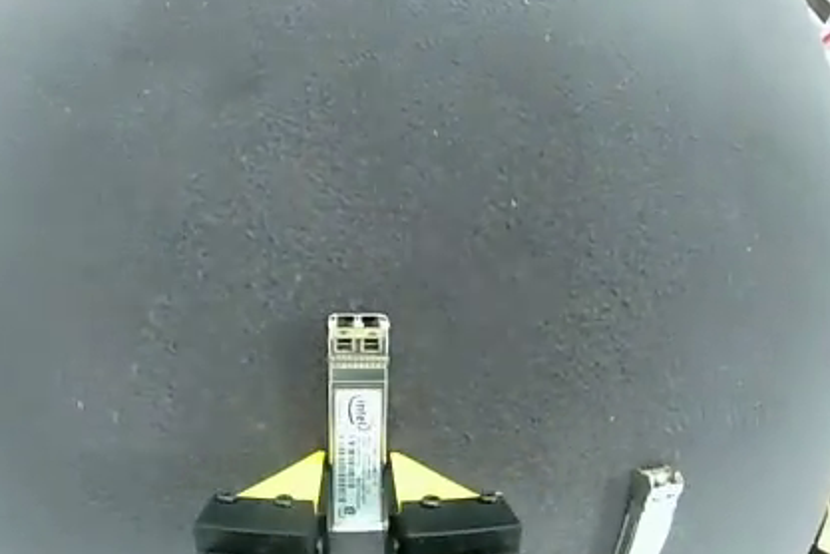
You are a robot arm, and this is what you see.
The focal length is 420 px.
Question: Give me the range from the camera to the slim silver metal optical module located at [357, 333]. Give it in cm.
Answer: 10.0 cm

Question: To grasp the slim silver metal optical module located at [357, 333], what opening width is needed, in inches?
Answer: 0.5 in

